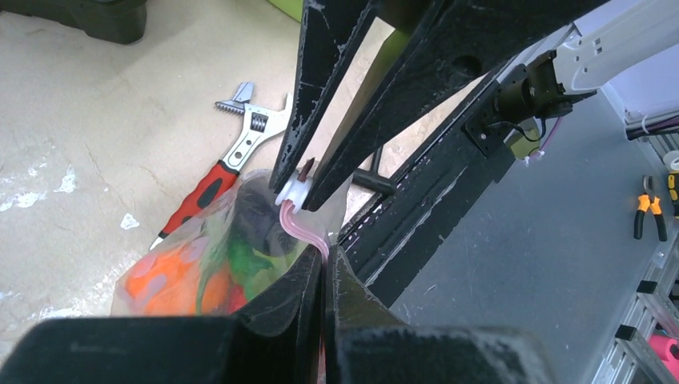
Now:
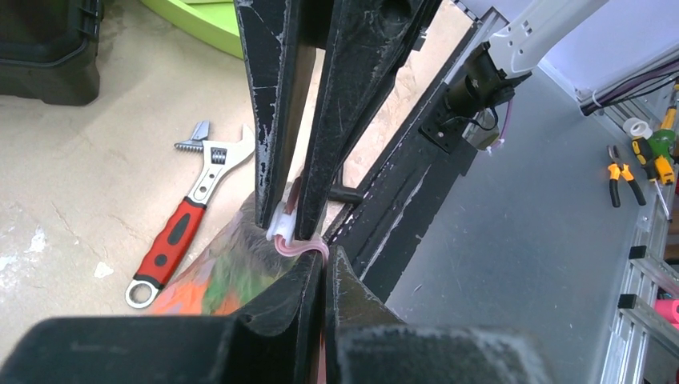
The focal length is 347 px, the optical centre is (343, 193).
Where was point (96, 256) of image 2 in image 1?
[124, 206]
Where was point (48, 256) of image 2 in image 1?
[77, 199]
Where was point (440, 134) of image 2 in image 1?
[483, 136]
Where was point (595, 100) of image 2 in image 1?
[644, 126]
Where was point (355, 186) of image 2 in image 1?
[389, 175]
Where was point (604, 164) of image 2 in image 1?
[635, 193]
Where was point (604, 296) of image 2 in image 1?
[604, 323]
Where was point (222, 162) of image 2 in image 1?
[262, 129]
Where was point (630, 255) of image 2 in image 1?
[638, 288]
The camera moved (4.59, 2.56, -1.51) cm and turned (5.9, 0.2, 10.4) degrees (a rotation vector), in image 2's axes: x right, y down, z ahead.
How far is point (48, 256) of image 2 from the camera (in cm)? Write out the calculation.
Match in image 1: (77, 199)
Lens distortion: small
Corrected for the turn = (77, 199) rotated by (-5.9, -0.2, -10.4) degrees = (80, 284)
Disparity in x = 80 − 48 = 32 px
Pixels from centre = 80 − 343 = -263 px
Depth = (focal length × move right − pixels from centre × move ahead) ÷ disparity = (347 × 4.59 − (-263) × (-1.51)) ÷ 32 = (1592.73 − 397.13) ÷ 32 = 1195.6 ÷ 32 = 37.4 cm
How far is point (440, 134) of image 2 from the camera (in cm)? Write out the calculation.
Match in image 1: (483, 136)
Lens distortion: small
Corrected for the turn = (483, 136) rotated by (-5.9, -0.2, -10.4) degrees = (470, 148)
Disparity in x = 470 − 440 = 30 px
Pixels from centre = 470 − 343 = 127 px
Depth = (focal length × move right − pixels from centre × move ahead) ÷ disparity = (347 × 4.59 − 127 × (-1.51)) ÷ 30 = (1592.73 − (-191.77)) ÷ 30 = 1784.5 ÷ 30 = 59.5 cm
